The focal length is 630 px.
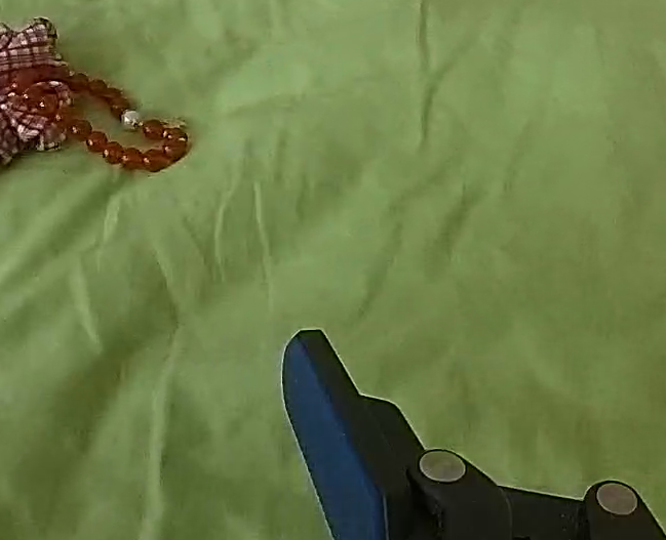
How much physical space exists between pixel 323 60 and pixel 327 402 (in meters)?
0.162

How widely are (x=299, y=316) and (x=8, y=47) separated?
0.159 metres

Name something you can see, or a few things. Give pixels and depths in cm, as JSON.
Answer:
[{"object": "green sheet", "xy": [503, 84], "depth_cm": 21.3}]

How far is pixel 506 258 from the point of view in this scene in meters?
0.183

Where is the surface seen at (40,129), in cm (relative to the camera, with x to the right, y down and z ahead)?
(-10.4, -5.0, 20.4)

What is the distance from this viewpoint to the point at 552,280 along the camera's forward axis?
179mm

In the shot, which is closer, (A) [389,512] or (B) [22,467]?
(A) [389,512]

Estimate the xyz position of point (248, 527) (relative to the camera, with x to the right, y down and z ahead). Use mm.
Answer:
(-17, 65, 151)

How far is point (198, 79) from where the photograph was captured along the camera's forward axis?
229 millimetres

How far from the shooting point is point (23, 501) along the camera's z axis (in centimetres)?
15.0

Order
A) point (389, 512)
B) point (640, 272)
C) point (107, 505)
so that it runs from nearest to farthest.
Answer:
point (389, 512)
point (107, 505)
point (640, 272)

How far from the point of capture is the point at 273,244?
0.191 meters

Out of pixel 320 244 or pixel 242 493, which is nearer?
pixel 242 493

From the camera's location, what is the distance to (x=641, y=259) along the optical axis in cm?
18.0

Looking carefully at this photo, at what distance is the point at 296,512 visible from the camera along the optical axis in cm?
15.3

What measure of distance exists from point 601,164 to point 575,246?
0.033 m

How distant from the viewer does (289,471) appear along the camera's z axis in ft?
0.518

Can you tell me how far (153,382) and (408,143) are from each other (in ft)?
0.360
